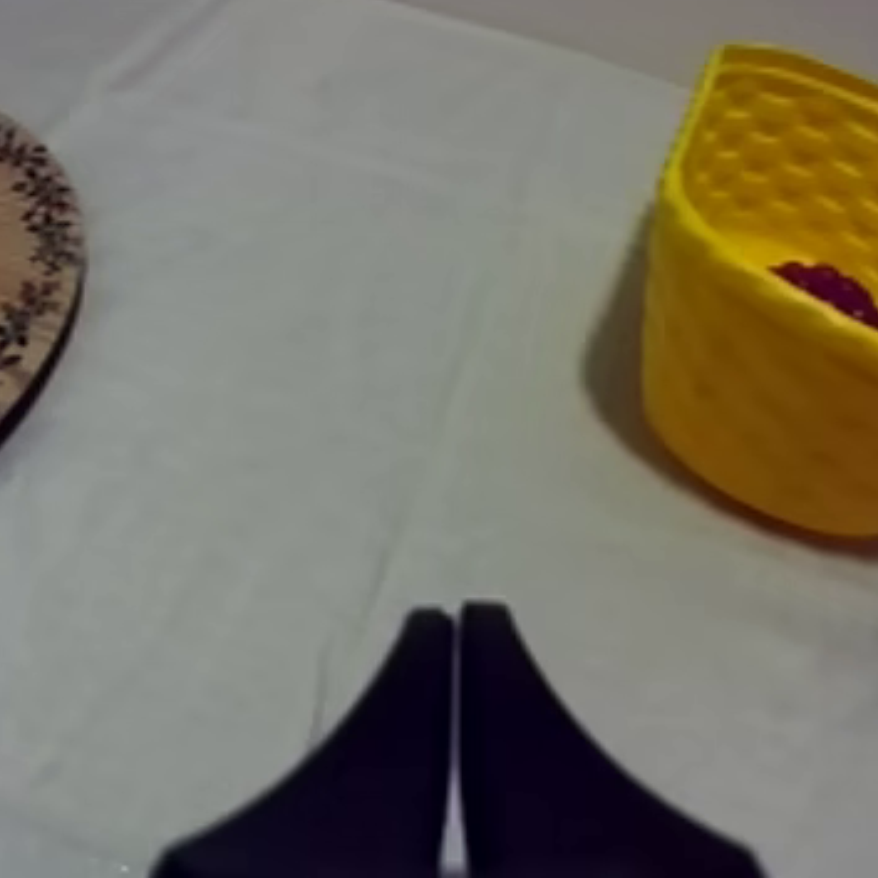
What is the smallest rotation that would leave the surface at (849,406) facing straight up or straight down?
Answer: 80°
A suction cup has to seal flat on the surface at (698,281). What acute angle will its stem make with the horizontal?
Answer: 12°
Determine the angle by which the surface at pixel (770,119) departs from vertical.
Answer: 4°
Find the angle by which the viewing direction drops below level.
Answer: 48°
